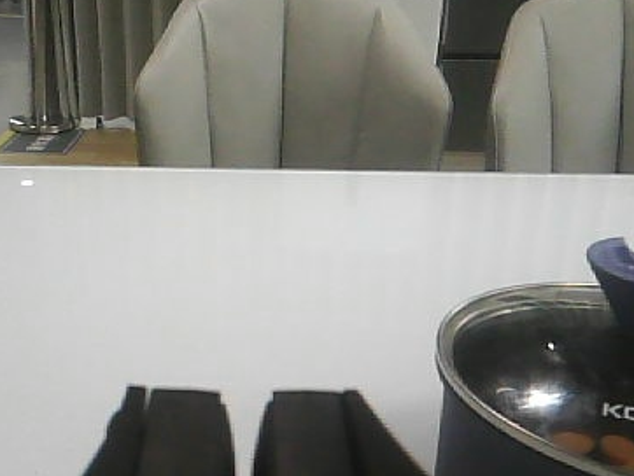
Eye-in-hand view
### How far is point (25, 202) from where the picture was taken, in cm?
77.7cm

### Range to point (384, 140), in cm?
130.4cm

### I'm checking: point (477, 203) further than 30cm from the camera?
Yes

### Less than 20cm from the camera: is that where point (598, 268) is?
No

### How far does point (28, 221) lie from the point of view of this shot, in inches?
28.8in

